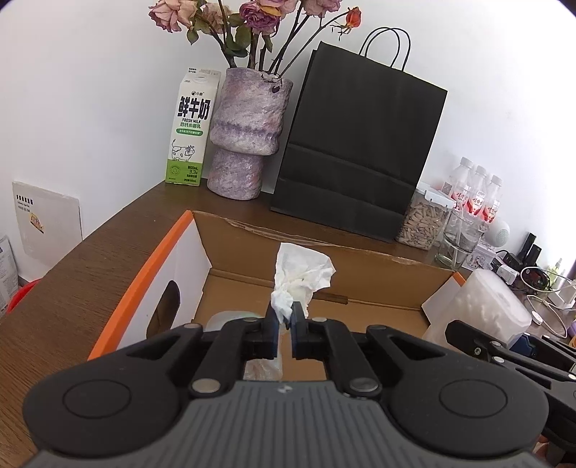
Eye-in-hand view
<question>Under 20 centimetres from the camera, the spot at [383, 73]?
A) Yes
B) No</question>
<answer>B</answer>
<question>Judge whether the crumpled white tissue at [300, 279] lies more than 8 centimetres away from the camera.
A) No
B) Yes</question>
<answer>B</answer>
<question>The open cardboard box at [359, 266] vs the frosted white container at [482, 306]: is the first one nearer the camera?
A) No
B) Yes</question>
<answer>A</answer>
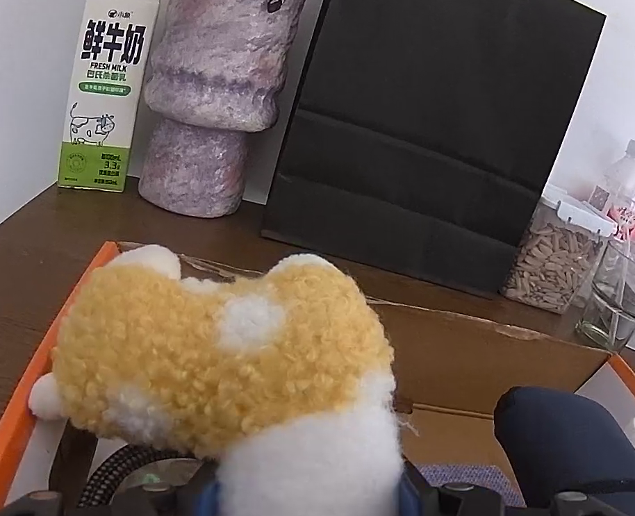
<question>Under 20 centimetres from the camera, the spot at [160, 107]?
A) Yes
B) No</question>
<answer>B</answer>
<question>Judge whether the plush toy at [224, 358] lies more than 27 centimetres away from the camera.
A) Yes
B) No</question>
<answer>B</answer>
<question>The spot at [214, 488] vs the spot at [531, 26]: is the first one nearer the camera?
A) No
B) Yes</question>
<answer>B</answer>
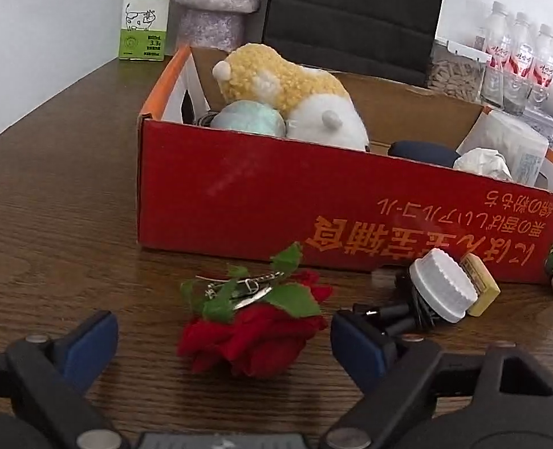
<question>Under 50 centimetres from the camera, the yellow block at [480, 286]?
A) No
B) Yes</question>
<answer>B</answer>
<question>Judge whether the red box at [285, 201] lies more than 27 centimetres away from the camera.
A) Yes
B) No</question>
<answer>B</answer>
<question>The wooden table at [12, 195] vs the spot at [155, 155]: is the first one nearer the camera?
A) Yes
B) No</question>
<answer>B</answer>
